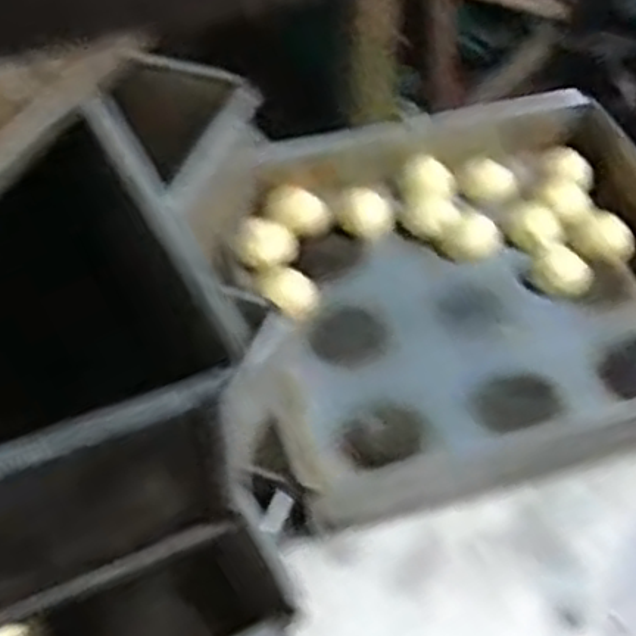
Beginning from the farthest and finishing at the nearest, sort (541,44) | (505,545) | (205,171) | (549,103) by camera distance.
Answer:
(541,44)
(549,103)
(505,545)
(205,171)

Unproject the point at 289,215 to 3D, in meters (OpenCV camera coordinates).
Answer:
(-0.026, -0.099, 0.940)

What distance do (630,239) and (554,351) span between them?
152 millimetres

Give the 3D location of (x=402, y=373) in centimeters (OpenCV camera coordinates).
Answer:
(7.3, 4.7, 82.3)

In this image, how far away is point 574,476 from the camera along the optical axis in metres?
0.72

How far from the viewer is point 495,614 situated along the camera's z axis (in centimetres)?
67.2

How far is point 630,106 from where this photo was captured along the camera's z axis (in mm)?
2330

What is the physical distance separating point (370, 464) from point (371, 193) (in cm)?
30.3

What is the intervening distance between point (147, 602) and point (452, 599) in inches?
14.13

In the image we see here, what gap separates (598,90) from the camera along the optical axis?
239.3 centimetres

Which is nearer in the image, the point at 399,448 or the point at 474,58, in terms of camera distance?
the point at 399,448

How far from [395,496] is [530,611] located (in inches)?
5.24

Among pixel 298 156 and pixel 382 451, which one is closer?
pixel 382 451

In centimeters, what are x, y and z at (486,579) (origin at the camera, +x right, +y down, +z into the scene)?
(12.2, 18.9, 69.0)

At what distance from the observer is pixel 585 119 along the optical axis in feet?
3.13

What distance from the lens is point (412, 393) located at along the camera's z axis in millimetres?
804

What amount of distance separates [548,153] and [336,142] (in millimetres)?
220

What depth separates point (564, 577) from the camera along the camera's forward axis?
680 mm

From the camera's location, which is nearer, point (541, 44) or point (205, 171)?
point (205, 171)

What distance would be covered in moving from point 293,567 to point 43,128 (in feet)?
1.64

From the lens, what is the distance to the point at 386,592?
687mm

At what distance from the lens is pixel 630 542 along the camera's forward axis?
0.69 metres

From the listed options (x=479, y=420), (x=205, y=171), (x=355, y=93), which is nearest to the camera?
(x=205, y=171)
